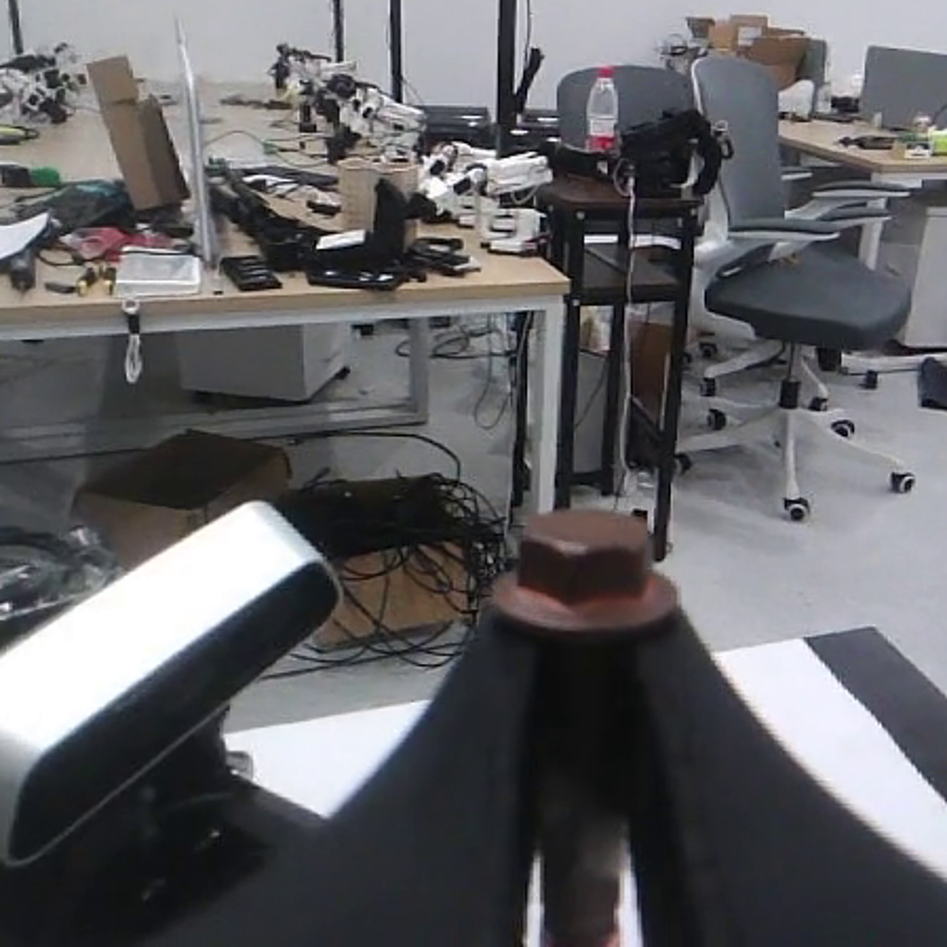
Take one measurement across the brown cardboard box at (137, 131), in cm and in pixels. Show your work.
True span ~ 11.5 cm
Edges: (112, 140), (166, 122)
Span in pixels = sqrt((166 - 112)**2 + (140 - 122)**2) = 57 px
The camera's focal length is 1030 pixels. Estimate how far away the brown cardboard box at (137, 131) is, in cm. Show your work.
Distance = focal length * true span / span in pixels = 1030 * 11.5 / 57 = 207.8 cm
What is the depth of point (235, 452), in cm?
218.2
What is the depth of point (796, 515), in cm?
254.1
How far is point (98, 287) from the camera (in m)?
1.61
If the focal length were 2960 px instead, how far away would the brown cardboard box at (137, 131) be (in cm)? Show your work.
Distance = focal length * true span / span in pixels = 2960 * 11.5 / 57 = 597.2 cm
